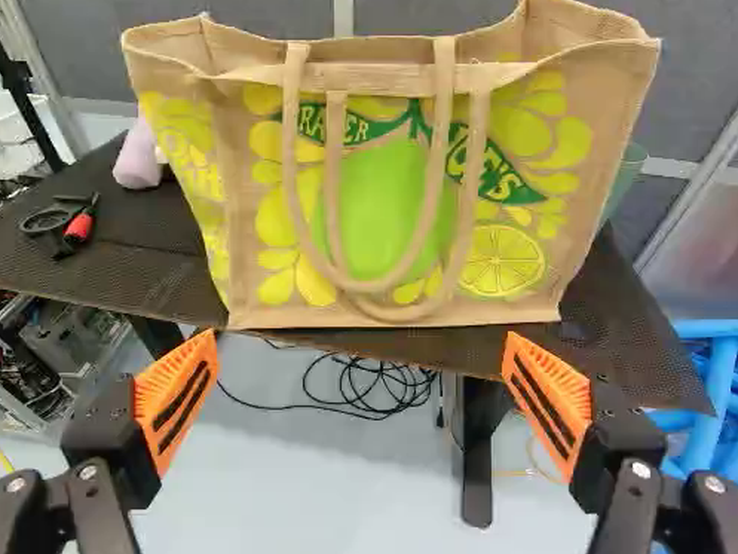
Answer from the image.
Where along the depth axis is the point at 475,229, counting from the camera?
17.6 inches
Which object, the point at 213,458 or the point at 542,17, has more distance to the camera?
the point at 213,458
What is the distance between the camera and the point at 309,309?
17.9 inches
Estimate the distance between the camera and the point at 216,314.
18.9 inches
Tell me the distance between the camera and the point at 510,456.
39.1 inches
